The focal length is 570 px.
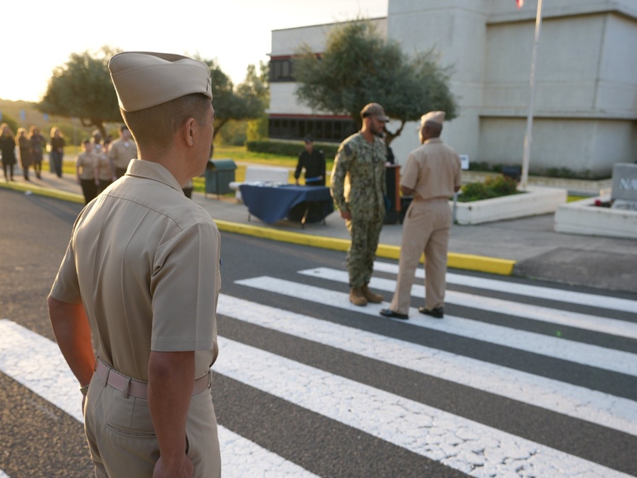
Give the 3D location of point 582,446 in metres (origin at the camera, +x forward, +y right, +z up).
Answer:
(3.63, 1.68, -1.32)

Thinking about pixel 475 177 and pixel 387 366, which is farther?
pixel 475 177

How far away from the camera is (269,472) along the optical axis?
3.28 m

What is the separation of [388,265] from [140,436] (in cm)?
780

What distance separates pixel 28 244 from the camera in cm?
1004

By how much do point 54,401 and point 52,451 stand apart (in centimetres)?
72

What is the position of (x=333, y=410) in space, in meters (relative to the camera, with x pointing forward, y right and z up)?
(4.06, 0.11, -1.21)

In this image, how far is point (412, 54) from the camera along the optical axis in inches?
1010

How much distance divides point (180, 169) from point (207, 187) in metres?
15.9

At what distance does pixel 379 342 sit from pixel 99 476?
12.6ft

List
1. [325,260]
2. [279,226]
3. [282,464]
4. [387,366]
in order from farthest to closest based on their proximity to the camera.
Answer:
[279,226] → [325,260] → [387,366] → [282,464]

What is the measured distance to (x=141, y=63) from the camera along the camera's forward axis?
1.59 metres

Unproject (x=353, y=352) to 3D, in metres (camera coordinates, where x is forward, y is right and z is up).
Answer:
(5.20, 0.32, -1.03)

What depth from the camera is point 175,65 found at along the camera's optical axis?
62.6 inches

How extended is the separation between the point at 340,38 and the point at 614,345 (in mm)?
16421

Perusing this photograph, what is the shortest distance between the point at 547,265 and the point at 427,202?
3603 mm

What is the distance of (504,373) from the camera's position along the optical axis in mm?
4787

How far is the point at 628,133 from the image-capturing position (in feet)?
88.9

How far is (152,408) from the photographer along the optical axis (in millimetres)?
1525

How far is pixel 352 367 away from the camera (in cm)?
486

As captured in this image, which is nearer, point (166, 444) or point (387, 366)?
point (166, 444)

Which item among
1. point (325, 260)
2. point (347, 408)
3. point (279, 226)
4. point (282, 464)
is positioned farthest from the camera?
point (279, 226)

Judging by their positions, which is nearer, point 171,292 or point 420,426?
point 171,292
